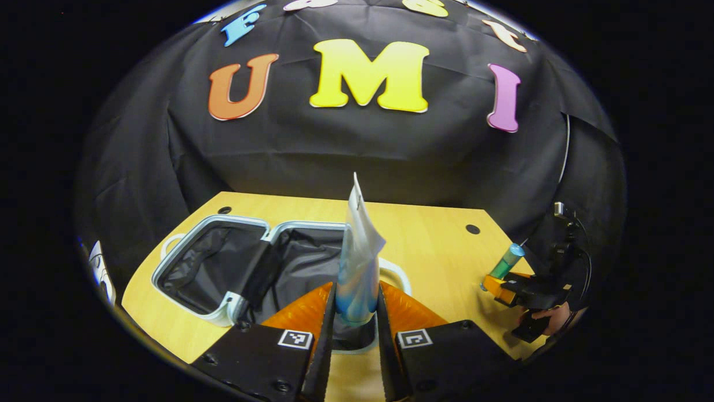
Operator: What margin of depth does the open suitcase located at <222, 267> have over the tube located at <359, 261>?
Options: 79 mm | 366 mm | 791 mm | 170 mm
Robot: 170 mm
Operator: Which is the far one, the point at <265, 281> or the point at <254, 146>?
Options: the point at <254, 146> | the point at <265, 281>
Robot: the point at <254, 146>
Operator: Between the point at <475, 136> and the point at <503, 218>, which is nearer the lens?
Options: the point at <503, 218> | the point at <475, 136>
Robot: the point at <475, 136>
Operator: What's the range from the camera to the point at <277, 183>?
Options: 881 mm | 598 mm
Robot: 598 mm
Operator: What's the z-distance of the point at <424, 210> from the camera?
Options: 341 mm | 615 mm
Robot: 615 mm
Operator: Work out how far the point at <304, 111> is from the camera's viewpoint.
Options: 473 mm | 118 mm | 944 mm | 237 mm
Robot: 473 mm
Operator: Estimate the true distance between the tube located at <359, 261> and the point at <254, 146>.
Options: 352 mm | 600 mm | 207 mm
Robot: 600 mm
